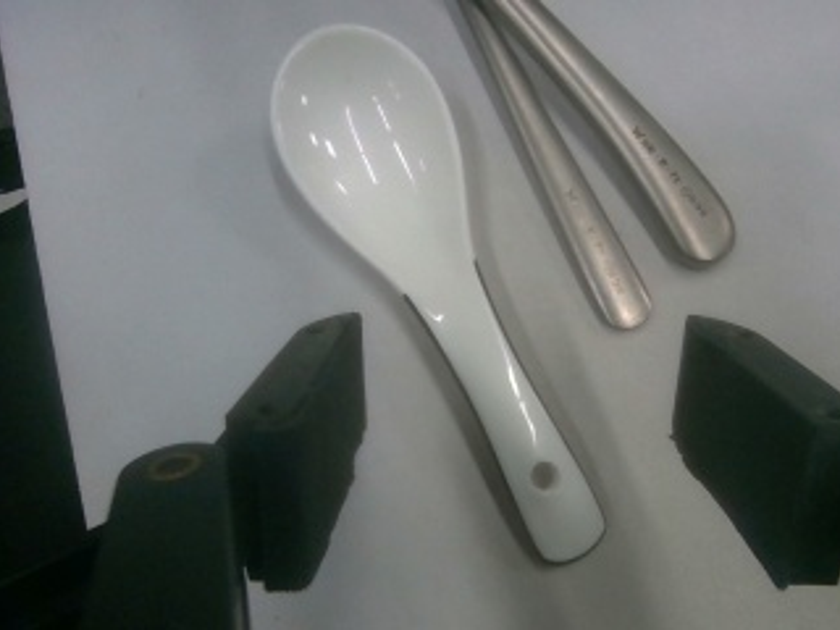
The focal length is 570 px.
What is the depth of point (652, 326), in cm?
14.2
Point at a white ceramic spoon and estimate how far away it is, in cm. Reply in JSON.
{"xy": [421, 208], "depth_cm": 14.5}
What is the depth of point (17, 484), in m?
0.173
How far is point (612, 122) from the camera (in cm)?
15.2
